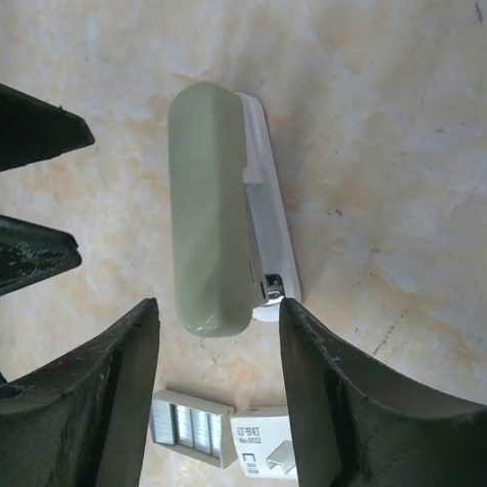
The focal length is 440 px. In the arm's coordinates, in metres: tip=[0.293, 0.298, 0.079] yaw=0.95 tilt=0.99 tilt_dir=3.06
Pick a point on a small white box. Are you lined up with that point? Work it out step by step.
Small white box: at (261, 423)
Spot straight below the gripper: (252, 298)
Offset right in the image: about -0.018 m, after correcting for the viewing angle (in raw pixels, the point is right of the landing spot)
Offset up in the image: about -0.067 m
Image right, in the arm's axes = (cos(yaw), sin(yaw)) = (cos(0.95), sin(0.95)) = (0.582, 0.813)
Image up, in the arm's axes = (-sin(yaw), cos(yaw)) = (-0.813, 0.582)
Move = offset right * image right + offset up * image up = -0.018 * (0.582, 0.813) + (-0.067) * (-0.813, 0.582) = (0.044, -0.054) m
Target = tip + move = (0.293, 0.298) + (0.044, -0.054) = (0.337, 0.244) m
Distance to move = sqrt(0.044^2 + (-0.054)^2) = 0.070 m
Lined up (within 0.02 m)? 0.070 >= 0.02, so no
